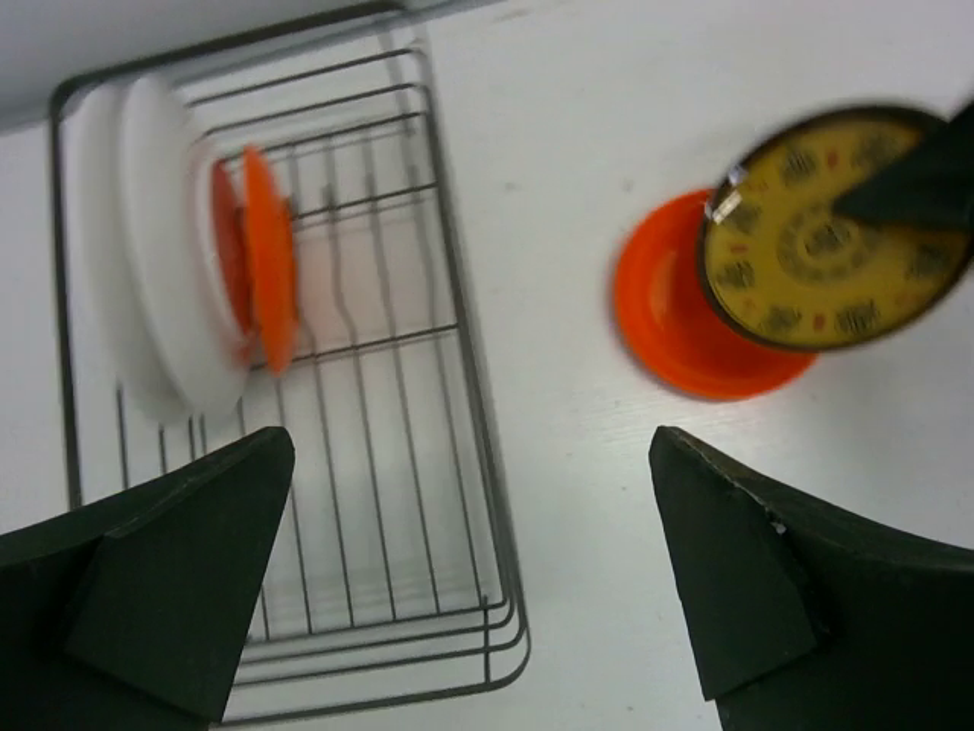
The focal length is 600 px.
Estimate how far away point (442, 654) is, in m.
0.41
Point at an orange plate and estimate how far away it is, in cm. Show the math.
Position in the image: (671, 328)
Edge pixels: (641, 224), (749, 395)
Apparent size = √((749 - 641)² + (395 - 224)²) = 202 px
Actual size ≈ 13.9 cm
Depth = focal length · actual size / apparent size = 600 · 13.9 / 202 = 41.3 cm
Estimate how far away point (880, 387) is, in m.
0.40
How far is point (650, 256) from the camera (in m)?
0.42
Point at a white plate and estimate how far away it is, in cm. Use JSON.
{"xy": [96, 224], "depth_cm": 26.0}
